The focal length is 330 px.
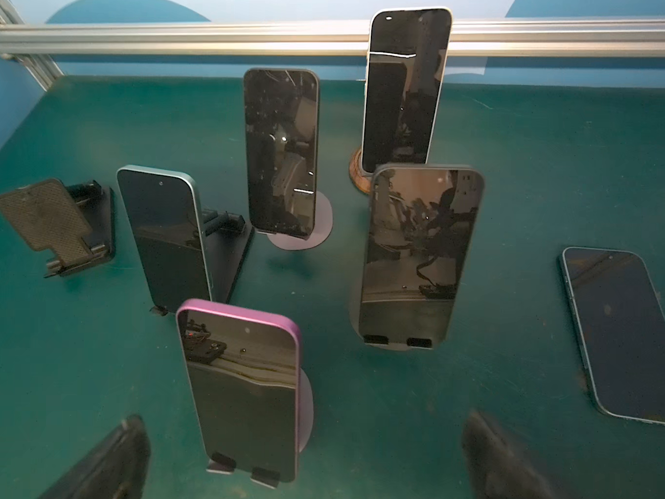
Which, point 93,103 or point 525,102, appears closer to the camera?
point 525,102

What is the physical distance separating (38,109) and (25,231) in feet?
1.118

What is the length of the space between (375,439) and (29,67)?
0.776 m

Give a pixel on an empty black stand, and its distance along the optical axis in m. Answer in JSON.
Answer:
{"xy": [50, 227], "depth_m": 0.327}

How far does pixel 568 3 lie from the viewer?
0.427 metres

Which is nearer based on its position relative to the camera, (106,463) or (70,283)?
(106,463)

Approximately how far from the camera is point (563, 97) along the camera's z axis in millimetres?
482

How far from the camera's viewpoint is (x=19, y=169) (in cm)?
45.1

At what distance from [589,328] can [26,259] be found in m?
0.623

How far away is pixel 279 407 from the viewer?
199 mm

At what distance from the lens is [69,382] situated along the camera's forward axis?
0.311 m

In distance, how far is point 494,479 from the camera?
88 millimetres

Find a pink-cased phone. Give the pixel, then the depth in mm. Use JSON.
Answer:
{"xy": [243, 394], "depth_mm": 199}

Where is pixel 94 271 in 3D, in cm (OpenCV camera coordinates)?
(-28.8, 2.5, 36.9)

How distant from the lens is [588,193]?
15.97 inches

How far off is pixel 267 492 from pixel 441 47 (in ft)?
1.269

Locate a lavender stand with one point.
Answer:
[307,409]

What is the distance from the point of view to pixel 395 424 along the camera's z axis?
0.965 ft

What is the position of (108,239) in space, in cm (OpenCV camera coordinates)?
(-27.8, -1.1, 38.0)

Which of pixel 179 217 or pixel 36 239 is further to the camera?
pixel 36 239
